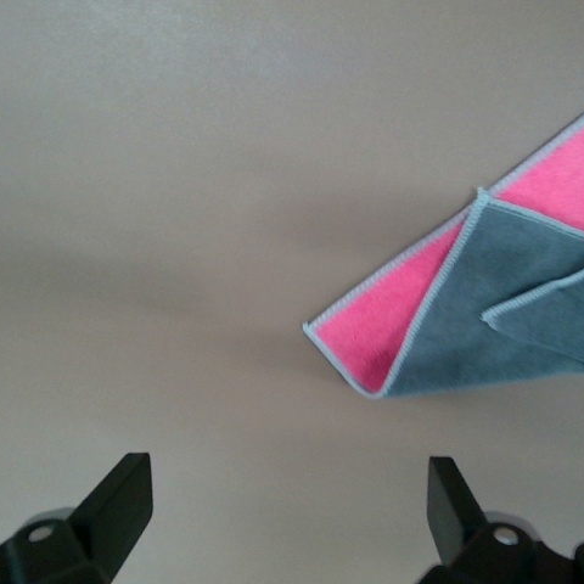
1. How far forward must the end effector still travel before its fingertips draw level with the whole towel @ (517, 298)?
about 0.15m
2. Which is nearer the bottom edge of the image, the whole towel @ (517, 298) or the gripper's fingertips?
the gripper's fingertips
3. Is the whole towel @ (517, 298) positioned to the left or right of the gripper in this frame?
right
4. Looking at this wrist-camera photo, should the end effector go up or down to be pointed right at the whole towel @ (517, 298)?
up
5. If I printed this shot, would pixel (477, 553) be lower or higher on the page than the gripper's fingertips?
lower
